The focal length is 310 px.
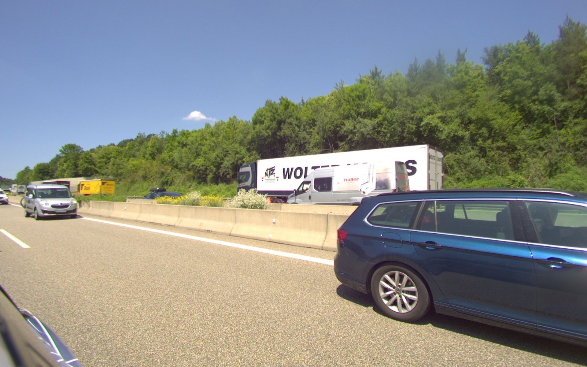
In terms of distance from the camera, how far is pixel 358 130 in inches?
1481

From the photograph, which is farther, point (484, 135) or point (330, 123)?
point (330, 123)

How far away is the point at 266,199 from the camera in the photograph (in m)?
10.6

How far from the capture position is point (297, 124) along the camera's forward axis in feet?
155

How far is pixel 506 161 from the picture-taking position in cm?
2806

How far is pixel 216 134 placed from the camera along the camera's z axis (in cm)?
6438

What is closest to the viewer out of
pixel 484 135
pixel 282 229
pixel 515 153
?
pixel 282 229

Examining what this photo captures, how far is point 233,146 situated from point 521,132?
3981cm

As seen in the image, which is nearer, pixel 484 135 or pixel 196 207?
pixel 196 207

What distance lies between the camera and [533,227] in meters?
3.79

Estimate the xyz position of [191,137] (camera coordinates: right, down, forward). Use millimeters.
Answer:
(-25416, -11424, 79697)

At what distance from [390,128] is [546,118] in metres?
14.6

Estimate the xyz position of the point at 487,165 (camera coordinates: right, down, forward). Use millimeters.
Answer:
(18715, -1531, 28766)

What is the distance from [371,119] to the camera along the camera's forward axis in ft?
136

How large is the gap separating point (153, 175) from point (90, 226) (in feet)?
213

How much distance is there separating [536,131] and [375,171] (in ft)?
77.6

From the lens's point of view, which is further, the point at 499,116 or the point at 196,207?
the point at 499,116

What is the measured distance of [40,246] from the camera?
8.28 metres

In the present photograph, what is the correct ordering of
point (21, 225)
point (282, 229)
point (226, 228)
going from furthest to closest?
1. point (21, 225)
2. point (226, 228)
3. point (282, 229)

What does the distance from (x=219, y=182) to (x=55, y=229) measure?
44579 mm

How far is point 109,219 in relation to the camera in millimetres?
16117

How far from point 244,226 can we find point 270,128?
1596 inches

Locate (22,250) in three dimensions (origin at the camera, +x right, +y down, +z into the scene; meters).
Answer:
(-6.73, 1.67, 7.72)
